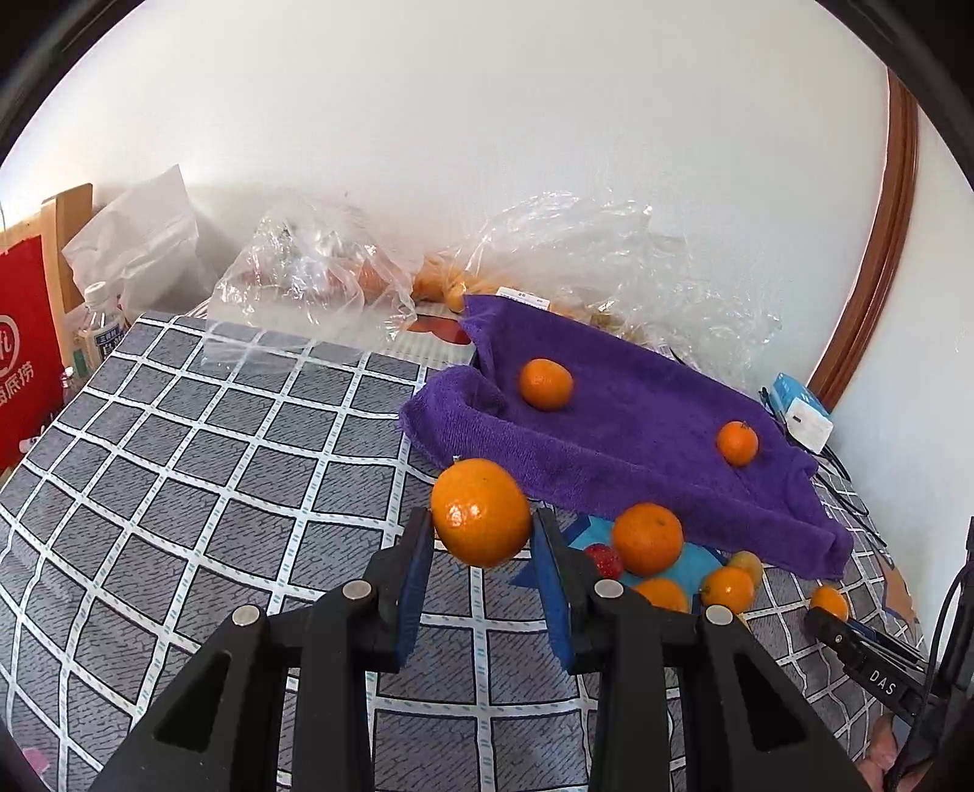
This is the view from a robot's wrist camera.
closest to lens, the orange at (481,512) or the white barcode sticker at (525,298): the orange
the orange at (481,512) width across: 1.1 inches
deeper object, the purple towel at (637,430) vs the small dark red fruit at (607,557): the purple towel
